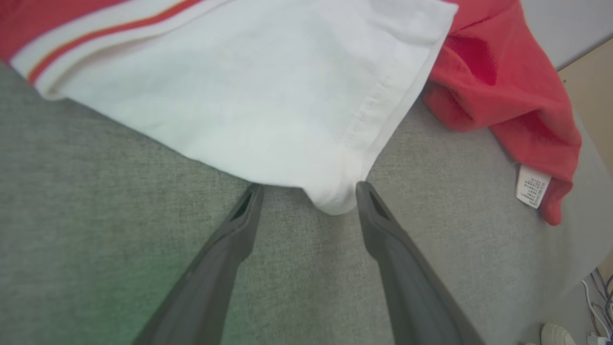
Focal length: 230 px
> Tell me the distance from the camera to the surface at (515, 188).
19 centimetres
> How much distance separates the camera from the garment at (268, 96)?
11 centimetres
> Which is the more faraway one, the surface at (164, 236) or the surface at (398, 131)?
the surface at (398, 131)
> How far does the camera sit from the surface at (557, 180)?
18 centimetres
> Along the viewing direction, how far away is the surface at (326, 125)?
12 centimetres
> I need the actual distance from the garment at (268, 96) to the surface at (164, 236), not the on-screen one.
7 centimetres
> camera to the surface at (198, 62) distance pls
9 centimetres
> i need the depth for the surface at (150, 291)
8 centimetres
